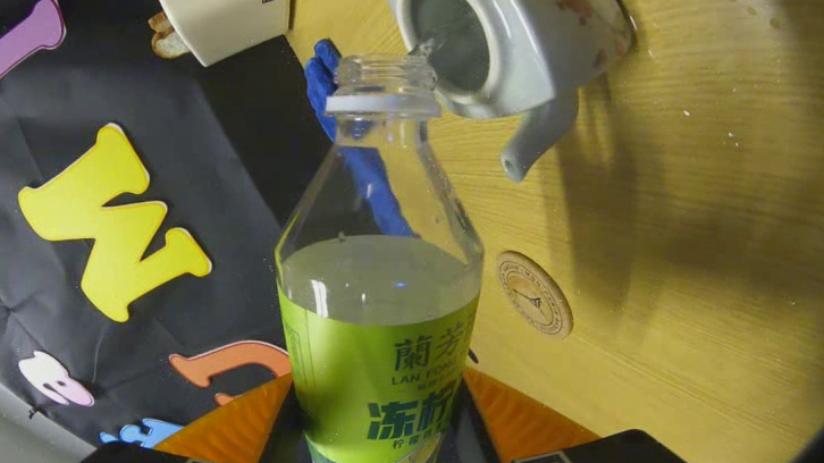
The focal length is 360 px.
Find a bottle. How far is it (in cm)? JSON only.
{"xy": [378, 252], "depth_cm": 8.4}
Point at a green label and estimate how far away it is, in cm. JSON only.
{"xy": [373, 371], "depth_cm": 8.6}
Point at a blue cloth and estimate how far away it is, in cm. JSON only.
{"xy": [363, 158], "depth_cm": 8.9}
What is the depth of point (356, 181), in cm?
8.8
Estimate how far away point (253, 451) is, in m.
0.079
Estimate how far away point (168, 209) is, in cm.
55.8
